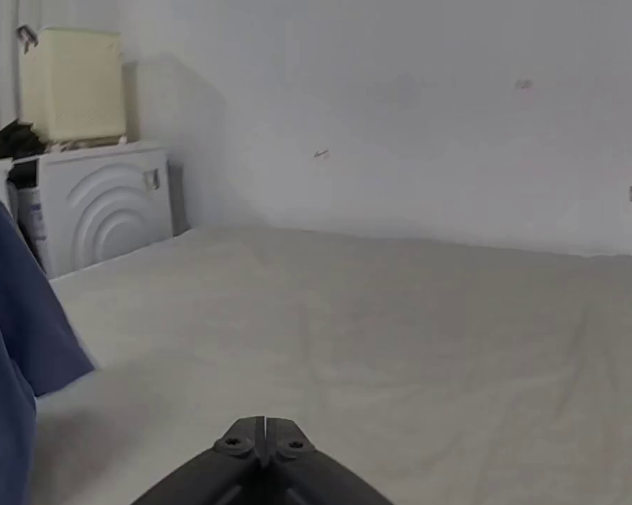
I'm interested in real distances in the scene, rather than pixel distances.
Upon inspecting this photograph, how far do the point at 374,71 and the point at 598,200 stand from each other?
0.763m

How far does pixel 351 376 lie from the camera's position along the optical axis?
49.7cm

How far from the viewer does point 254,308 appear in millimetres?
700

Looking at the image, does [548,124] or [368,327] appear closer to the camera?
[368,327]

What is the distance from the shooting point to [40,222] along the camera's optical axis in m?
0.974

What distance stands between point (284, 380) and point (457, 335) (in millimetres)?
275

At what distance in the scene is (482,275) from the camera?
832 millimetres

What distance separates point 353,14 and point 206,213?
0.937m

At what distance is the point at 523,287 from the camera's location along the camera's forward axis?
754 mm

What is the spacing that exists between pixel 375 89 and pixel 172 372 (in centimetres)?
100.9

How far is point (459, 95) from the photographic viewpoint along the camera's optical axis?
1.063 m

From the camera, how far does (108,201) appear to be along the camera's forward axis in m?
1.189

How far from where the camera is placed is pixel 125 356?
53.8 cm

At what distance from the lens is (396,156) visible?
3.916 ft

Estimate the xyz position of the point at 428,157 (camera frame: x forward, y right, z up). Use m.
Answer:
(1.151, 0.340, 0.279)

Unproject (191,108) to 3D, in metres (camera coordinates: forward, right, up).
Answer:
(1.478, -0.488, 0.577)

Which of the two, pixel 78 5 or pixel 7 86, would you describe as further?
pixel 78 5

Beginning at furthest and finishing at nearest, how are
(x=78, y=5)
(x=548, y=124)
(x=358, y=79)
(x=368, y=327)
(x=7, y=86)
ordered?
1. (x=78, y=5)
2. (x=7, y=86)
3. (x=358, y=79)
4. (x=548, y=124)
5. (x=368, y=327)

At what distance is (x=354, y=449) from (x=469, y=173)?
94.4 cm

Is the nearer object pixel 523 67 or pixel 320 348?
pixel 320 348

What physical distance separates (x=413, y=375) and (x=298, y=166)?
0.979 metres

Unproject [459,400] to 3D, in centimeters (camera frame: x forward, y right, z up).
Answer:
(43.7, 17.1, -17.2)

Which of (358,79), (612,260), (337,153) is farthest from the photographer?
(337,153)
